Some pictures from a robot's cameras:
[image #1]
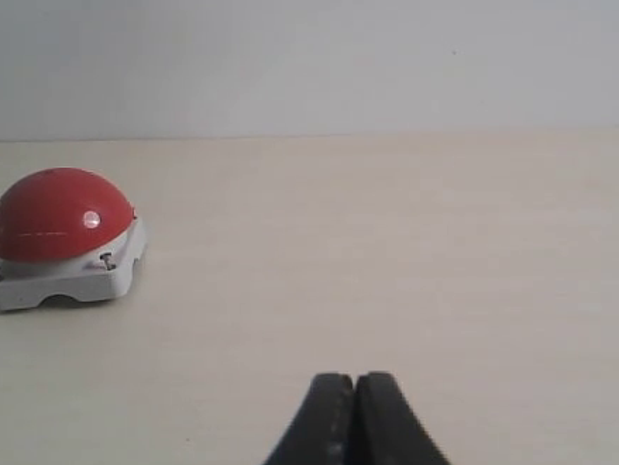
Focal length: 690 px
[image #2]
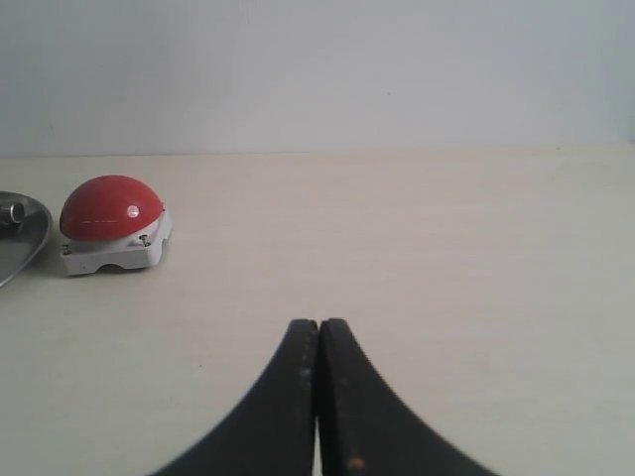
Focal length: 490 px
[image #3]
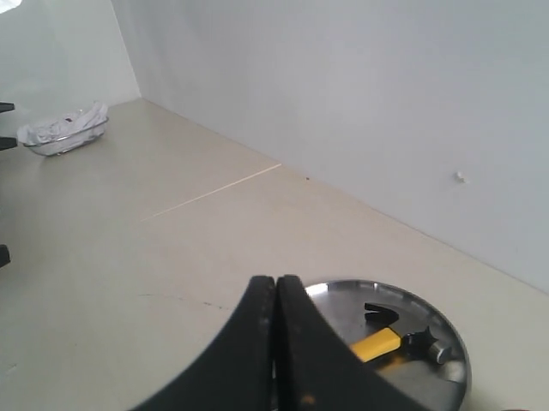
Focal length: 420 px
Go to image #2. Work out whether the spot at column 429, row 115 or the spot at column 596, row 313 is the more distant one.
The spot at column 429, row 115.
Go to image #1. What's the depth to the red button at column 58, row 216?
About 0.464 m.
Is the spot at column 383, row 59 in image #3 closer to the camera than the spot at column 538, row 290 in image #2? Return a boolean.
False
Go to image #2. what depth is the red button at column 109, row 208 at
About 0.454 m.
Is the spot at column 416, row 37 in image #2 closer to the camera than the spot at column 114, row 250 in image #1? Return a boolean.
False
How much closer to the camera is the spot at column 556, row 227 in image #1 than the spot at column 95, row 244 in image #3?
0.300 m.
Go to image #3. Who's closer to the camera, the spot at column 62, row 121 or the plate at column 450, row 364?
The plate at column 450, row 364.
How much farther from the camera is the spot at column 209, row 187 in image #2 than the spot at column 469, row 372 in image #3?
0.176 m.
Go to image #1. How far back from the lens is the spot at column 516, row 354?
About 0.417 m.
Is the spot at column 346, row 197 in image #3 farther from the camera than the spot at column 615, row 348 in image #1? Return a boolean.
True
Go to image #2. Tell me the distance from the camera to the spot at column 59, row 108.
About 0.674 m.
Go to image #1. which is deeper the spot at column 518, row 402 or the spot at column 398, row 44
The spot at column 398, row 44.
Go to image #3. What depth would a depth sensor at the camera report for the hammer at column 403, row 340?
About 0.510 m.
